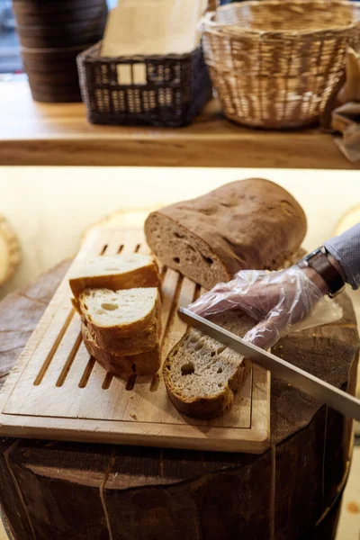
- Find the distance between the sliced bread at (228,230) and the camera. In millimeters, please. Number only.
= 1188
- Work out how far the transparent plastic glove at (272,302) is from the camera's viewpoint. In millimeters, please. Number only.
= 1099
- What's the depth of the cut bread end at (206,370) in this frame? In millimeters, please. Number only.
= 1026
- whether point (235,438) is farther from the viewer than point (337,207)
True or false?
= False
- Give me the depth of point (103,289). In millimeters, please. Number only.
= 1131
- Estimate the camera's range to point (80,296). In millimeters, please. Number only.
= 1126
